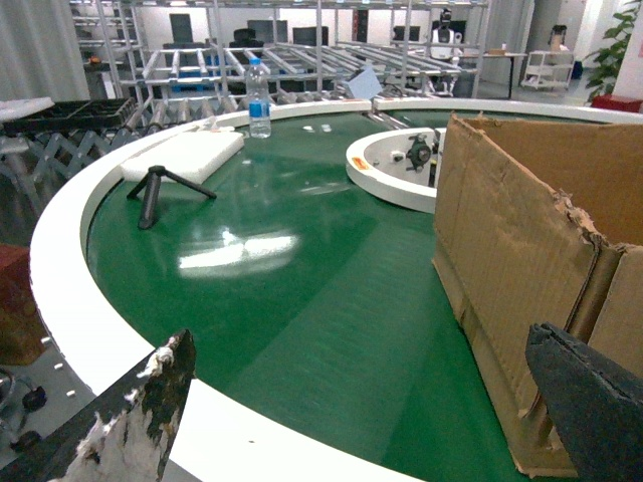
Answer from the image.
What's the depth to the small tripod at <156, 191>? Use cm. A rough figure will do. Number only. -> 71
In this image, which is closer: the spot at <236, 329> or the white foam slab at <187, 156>? -> spot at <236, 329>
Depth to the spot at <231, 125>, please. Use cm. A rough figure will do. Number only. -> 128
Quick one: depth of the spot at <458, 454>? Use cm. A rough figure will do. Number only. -> 32
